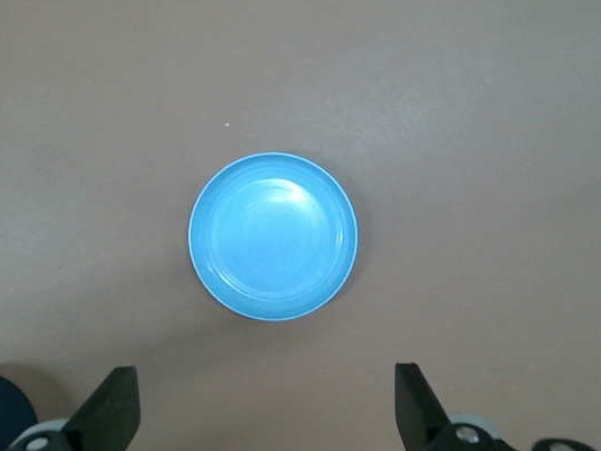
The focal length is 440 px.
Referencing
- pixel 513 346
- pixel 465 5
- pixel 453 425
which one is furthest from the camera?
pixel 513 346

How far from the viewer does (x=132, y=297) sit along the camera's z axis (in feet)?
1.77

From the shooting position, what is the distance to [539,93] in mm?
512

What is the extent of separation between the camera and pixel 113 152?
52.2 cm

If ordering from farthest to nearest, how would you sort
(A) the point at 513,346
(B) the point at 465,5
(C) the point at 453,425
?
(A) the point at 513,346, (B) the point at 465,5, (C) the point at 453,425

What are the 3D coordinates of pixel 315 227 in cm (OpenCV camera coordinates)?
(1.7, 0.2, 52.1)

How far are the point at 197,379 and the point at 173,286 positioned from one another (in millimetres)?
121

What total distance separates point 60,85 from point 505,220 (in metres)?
0.56

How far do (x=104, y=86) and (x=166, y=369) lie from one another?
35.5 centimetres

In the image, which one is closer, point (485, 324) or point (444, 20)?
point (444, 20)

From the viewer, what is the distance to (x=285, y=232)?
0.52 meters

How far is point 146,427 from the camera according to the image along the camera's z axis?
554mm

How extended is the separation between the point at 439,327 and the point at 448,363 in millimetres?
47

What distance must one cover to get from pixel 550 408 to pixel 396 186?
0.34m

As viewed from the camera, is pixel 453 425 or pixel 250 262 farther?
pixel 250 262

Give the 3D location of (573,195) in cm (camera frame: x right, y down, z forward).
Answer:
(32.8, -3.6, 52.4)

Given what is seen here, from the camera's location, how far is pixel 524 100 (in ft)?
1.69

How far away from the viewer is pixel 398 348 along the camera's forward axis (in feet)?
1.78

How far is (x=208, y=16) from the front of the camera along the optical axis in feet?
1.66

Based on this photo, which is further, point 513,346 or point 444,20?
point 513,346

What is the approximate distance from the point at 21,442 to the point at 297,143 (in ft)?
1.46

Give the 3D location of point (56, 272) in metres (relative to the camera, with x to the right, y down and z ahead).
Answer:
(-0.302, 0.058, 0.536)

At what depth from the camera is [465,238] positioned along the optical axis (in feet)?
1.74
